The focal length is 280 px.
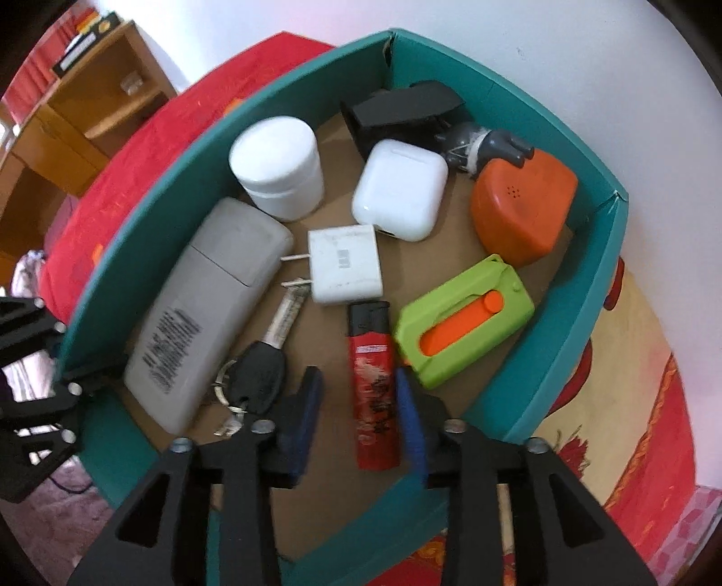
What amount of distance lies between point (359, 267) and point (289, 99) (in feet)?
0.363

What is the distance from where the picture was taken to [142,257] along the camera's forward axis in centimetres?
12.1

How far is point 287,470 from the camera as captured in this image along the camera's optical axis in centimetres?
6.1

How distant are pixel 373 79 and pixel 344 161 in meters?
0.080

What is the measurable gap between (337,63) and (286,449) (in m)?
0.199

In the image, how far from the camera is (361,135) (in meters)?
0.136

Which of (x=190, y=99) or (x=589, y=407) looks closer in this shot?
(x=589, y=407)

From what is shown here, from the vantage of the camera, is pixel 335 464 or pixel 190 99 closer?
pixel 335 464

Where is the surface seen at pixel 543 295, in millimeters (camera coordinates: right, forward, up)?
(103, 134, 5)

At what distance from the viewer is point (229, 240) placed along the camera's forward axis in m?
0.132

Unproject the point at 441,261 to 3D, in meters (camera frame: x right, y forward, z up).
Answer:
(0.041, 0.139, 0.021)

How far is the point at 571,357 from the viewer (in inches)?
3.38

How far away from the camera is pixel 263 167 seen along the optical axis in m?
0.111

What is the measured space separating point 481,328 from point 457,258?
43 millimetres

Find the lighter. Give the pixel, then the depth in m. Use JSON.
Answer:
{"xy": [375, 383], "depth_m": 0.118}

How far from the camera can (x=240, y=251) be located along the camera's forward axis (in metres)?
0.130

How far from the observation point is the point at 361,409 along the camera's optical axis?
11.7cm

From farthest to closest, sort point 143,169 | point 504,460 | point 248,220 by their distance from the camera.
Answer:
1. point 143,169
2. point 248,220
3. point 504,460
